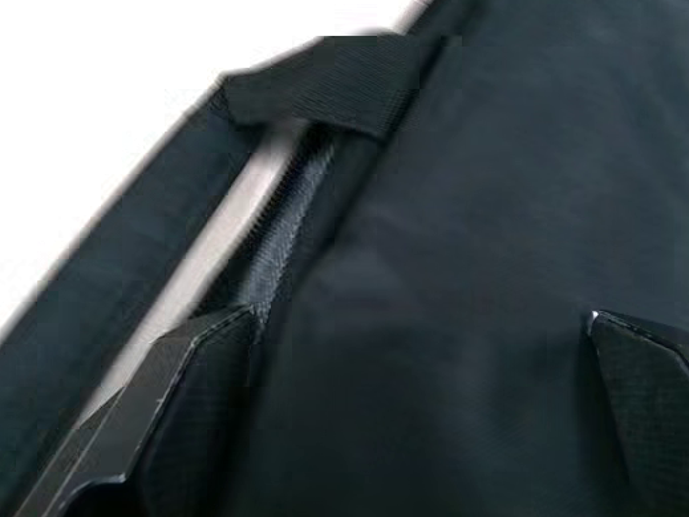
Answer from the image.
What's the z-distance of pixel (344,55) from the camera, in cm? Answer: about 12.3 cm
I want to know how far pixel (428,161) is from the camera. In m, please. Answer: about 0.116 m
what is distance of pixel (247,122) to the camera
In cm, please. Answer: about 11.5 cm
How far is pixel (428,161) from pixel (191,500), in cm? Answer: about 8.1 cm
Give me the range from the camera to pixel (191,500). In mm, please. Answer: about 71 mm
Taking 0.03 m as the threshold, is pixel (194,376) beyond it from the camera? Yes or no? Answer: yes
